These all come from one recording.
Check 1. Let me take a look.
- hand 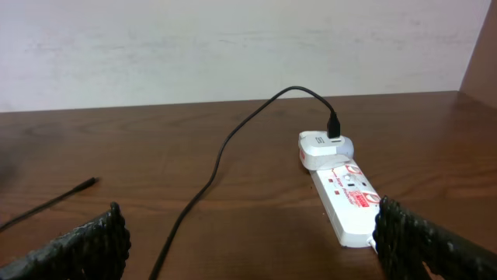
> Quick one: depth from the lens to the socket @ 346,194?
0.299 metres
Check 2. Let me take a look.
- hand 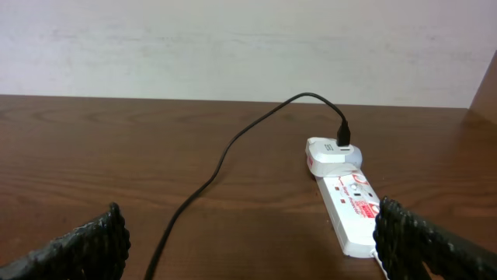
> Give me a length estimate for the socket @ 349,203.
0.160 metres
